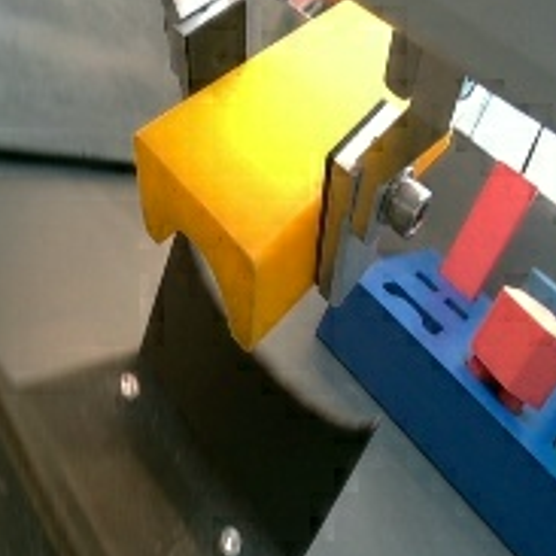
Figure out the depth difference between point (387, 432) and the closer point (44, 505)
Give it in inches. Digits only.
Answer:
7.9
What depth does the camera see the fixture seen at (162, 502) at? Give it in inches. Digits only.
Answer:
7.8
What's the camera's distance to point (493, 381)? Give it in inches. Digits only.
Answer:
13.8
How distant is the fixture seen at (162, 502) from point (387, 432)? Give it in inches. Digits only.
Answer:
7.6
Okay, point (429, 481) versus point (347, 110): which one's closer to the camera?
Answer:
point (347, 110)
